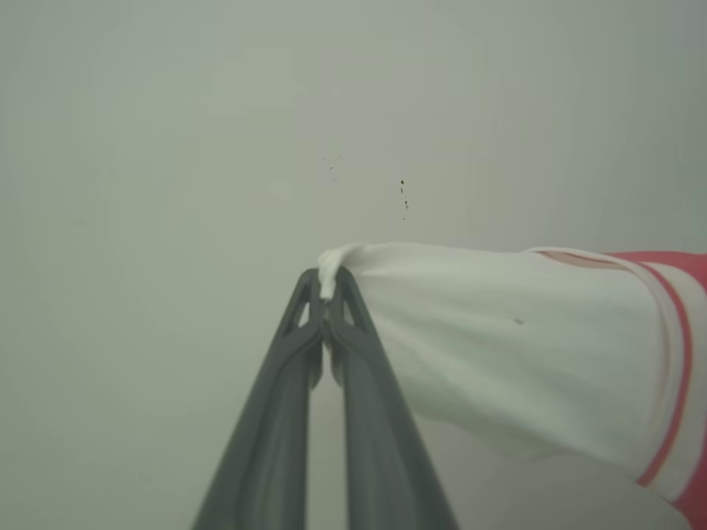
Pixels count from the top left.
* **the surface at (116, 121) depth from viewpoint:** 36.5 centimeters.
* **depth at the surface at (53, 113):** 35.1 centimeters.
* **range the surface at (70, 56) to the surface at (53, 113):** 6.5 centimeters.
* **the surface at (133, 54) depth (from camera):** 36.7 centimeters.
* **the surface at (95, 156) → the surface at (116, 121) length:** 4.4 centimeters.
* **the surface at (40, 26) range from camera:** 34.4 centimeters.
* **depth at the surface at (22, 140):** 34.7 centimeters.
